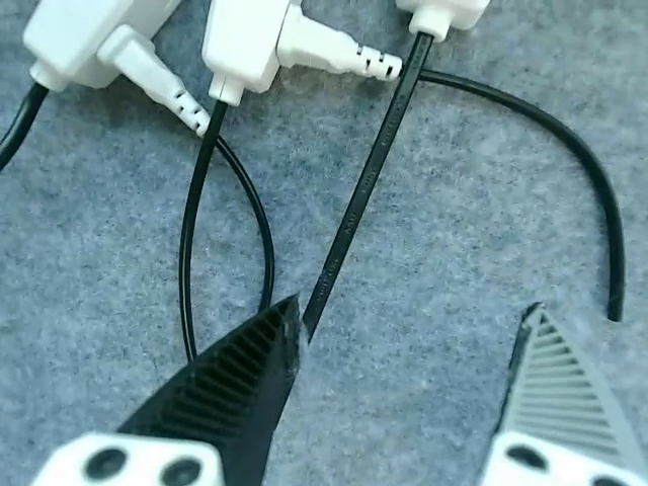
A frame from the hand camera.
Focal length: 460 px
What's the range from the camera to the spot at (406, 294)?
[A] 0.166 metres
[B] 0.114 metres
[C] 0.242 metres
A
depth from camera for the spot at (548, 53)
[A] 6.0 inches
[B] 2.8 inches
A
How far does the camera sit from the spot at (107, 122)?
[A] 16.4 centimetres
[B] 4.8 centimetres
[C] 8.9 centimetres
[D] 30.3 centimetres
A
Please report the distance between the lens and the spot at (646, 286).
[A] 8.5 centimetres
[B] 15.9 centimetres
B
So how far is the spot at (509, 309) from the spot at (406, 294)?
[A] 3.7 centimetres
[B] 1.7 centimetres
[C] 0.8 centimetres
A
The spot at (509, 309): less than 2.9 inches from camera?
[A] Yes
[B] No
B
